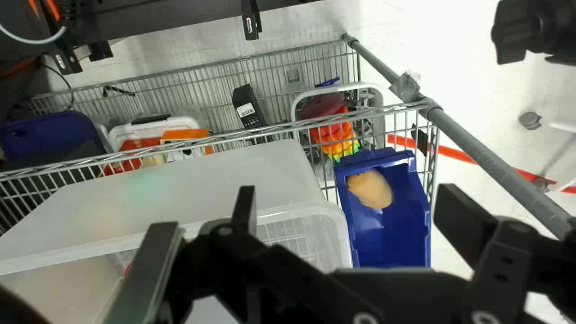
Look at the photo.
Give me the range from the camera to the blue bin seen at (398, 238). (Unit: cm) about 77.4 cm
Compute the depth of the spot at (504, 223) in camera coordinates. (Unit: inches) about 4.7 in
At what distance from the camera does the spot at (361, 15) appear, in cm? about 113.2 cm
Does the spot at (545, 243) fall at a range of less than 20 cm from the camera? yes
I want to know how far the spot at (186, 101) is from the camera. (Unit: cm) about 119.4 cm
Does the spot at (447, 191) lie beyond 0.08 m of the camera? yes
